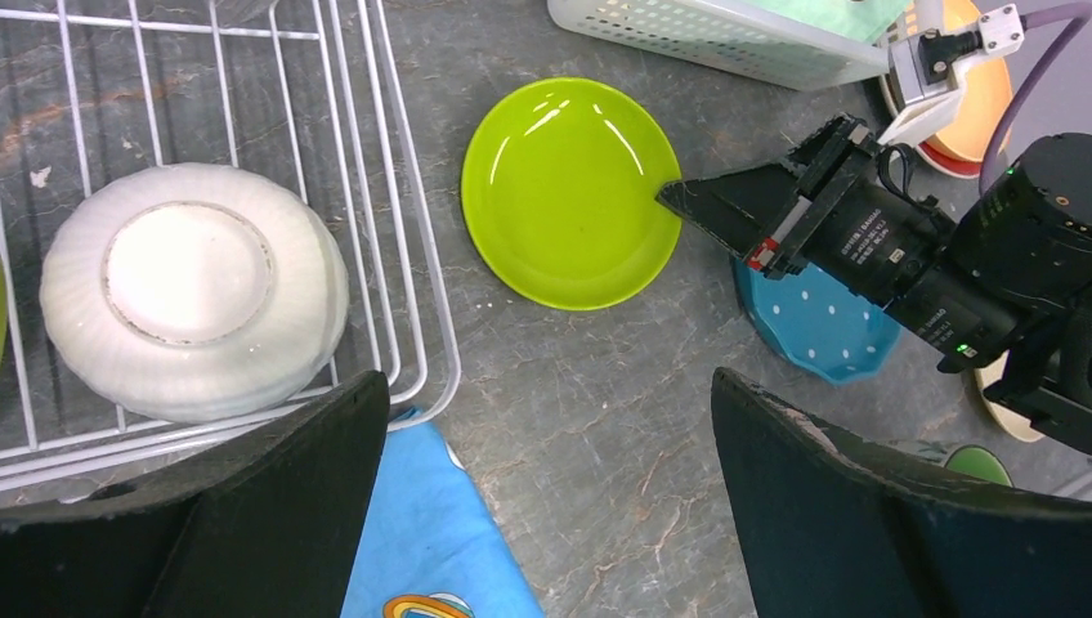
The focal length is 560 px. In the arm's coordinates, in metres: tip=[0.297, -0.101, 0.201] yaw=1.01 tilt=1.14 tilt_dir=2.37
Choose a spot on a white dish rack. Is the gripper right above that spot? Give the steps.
White dish rack: at (103, 451)
Going straight down, the gripper lands at: (410, 405)
Offset right in the image ≈ -0.129 m
Offset up in the image ≈ -0.021 m
Image right, in the arm's axes = (cos(yaw), sin(yaw)) = (cos(1.01), sin(1.01)) = (0.532, 0.847)
Image up, in the arm's axes = (-sin(yaw), cos(yaw)) = (-0.847, 0.532)
Move = offset right × image right + offset up × image up = -0.129 × (0.532, 0.847) + (-0.021) × (-0.847, 0.532) = (-0.051, -0.120) m
New position = tip + move = (0.297, -0.101) + (-0.051, -0.120) = (0.246, -0.221) m
Length of the move = √((-0.051)² + (-0.120)²) = 0.130 m
Lined up (within 0.02 m)? 0.130 ≥ 0.02, so no
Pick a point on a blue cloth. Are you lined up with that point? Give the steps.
Blue cloth: at (434, 569)
Going straight down, the gripper lands at: (410, 405)
Offset right in the image ≈ 0.016 m
Offset up in the image ≈ -0.087 m
Image right, in the arm's axes = (cos(yaw), sin(yaw)) = (cos(1.01), sin(1.01)) = (0.532, 0.847)
Image up, in the arm's axes = (-sin(yaw), cos(yaw)) = (-0.847, 0.532)
Move = offset right × image right + offset up × image up = 0.016 × (0.532, 0.847) + (-0.087) × (-0.847, 0.532) = (0.082, -0.033) m
New position = tip + move = (0.297, -0.101) + (0.082, -0.033) = (0.379, -0.134) m
Length of the move = √(0.082² + (-0.033)²) = 0.088 m
Lined up (within 0.02 m)? 0.088 ≥ 0.02, so no
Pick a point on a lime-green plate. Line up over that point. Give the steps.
Lime-green plate: at (571, 164)
Going straight down, the gripper lands at: (410, 405)
Offset right in the image ≈ 0.098 m
Offset up in the image ≈ 0.164 m
Image right, in the arm's axes = (cos(yaw), sin(yaw)) = (cos(1.01), sin(1.01)) = (0.532, 0.847)
Image up, in the arm's axes = (-sin(yaw), cos(yaw)) = (-0.847, 0.532)
Move = offset right × image right + offset up × image up = 0.098 × (0.532, 0.847) + 0.164 × (-0.847, 0.532) = (-0.087, 0.170) m
New position = tip + move = (0.297, -0.101) + (-0.087, 0.170) = (0.210, 0.069) m
Length of the move = √((-0.087)² + 0.170²) = 0.191 m
Lined up before moving (within 0.02 m)? 0.191 ≥ 0.02, so no
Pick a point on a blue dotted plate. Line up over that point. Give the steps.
Blue dotted plate: at (820, 325)
Going straight down, the gripper lands at: (410, 405)
Offset right in the image ≈ 0.338 m
Offset up in the image ≈ 0.072 m
Image right, in the arm's axes = (cos(yaw), sin(yaw)) = (cos(1.01), sin(1.01)) = (0.532, 0.847)
Image up, in the arm's axes = (-sin(yaw), cos(yaw)) = (-0.847, 0.532)
Move = offset right × image right + offset up × image up = 0.338 × (0.532, 0.847) + 0.072 × (-0.847, 0.532) = (0.119, 0.325) m
New position = tip + move = (0.297, -0.101) + (0.119, 0.325) = (0.416, 0.224) m
Length of the move = √(0.119² + 0.325²) = 0.346 m
Lined up before moving (within 0.02 m)? 0.346 ≥ 0.02, so no
